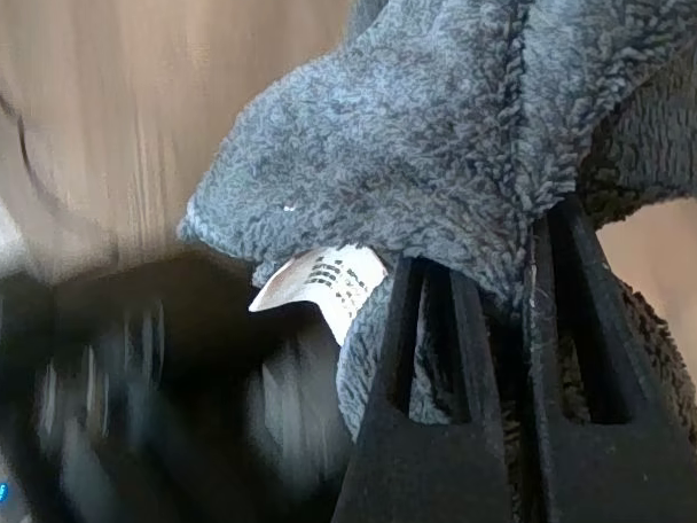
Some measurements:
Give the depth of the spot at pixel (454, 154) relative to the camera.
10.1 cm.
Depth estimate for the spot at pixel (391, 37), please.
11.6 cm.
What is the direct line distance between the spot at pixel (405, 118) and the spot at pixel (391, 37)?
2.0 cm.
Let me know the depth of the spot at pixel (172, 127).
68.6 cm.
please estimate depth for the spot at pixel (506, 57)
10.2 cm.
how far away is the spot at pixel (491, 237) from the camera in this shot
10.0 cm.
distance from camera to the spot at pixel (549, 8)?
10.0 cm.
The spot at pixel (454, 154) and the spot at pixel (172, 127): distance?
61.8 cm.
